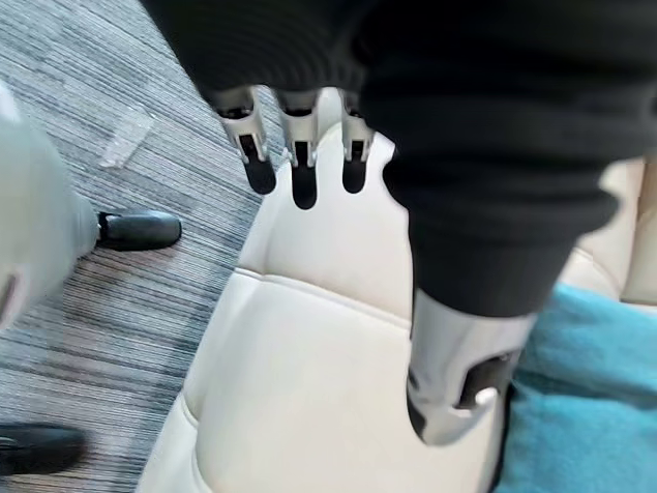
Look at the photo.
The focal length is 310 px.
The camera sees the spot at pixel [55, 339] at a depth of 0.48 metres.
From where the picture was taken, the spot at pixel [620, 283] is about 0.52 metres away.
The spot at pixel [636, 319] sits 0.29 metres from the camera.
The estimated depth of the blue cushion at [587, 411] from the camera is 0.29 metres.
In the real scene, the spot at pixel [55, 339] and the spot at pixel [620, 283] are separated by 0.91 metres, point to point.
